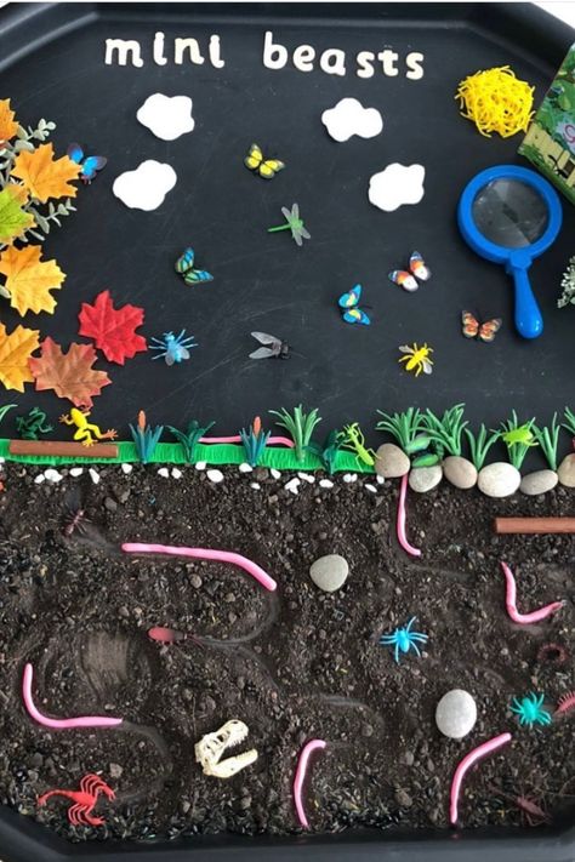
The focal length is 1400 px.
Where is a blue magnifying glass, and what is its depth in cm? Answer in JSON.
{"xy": [512, 228], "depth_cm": 158.6}
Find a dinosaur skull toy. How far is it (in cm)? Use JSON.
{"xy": [218, 747], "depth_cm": 143.2}
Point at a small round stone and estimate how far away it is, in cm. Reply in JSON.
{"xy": [456, 714], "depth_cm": 145.0}
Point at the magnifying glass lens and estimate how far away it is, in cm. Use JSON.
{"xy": [510, 213], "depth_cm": 159.2}
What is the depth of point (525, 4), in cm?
163.5
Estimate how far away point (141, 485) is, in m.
1.518
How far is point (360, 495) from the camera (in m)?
1.522
